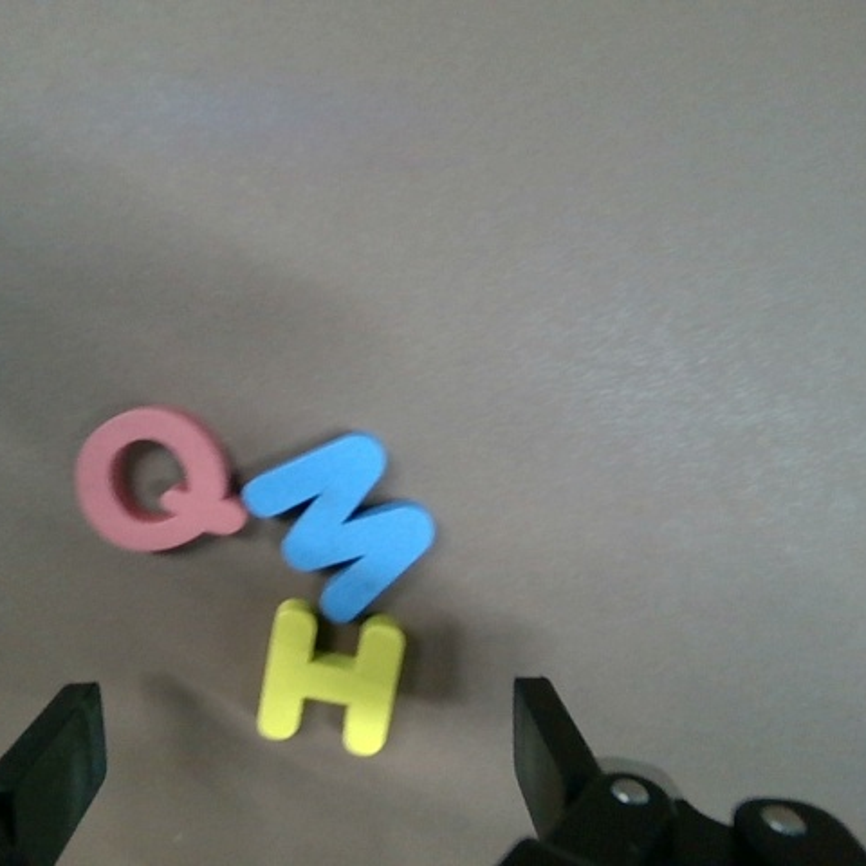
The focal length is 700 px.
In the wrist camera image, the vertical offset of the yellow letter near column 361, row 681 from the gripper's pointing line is 0.005 m up.
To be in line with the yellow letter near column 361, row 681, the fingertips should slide 0.012 m to the right.
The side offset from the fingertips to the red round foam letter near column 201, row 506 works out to 0.023 m to the left.
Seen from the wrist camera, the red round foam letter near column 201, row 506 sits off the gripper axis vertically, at 0.045 m up.
